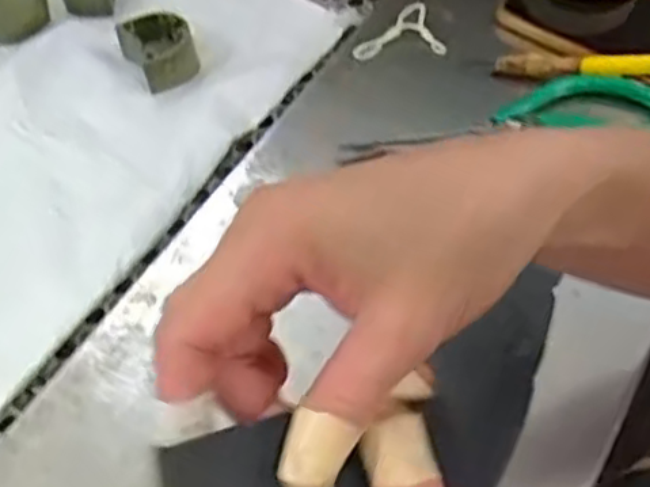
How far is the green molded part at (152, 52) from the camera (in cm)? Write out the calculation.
Opposite edges: (146, 13), (171, 88)
Physical size ≈ 5.0 cm
Apparent size = √((171 − 146)² + (88 − 13)²) = 79 px
Focal length ≈ 840 px
Depth = focal length × physical size ÷ apparent size = 840 × 5.0 ÷ 79 = 53.2 cm
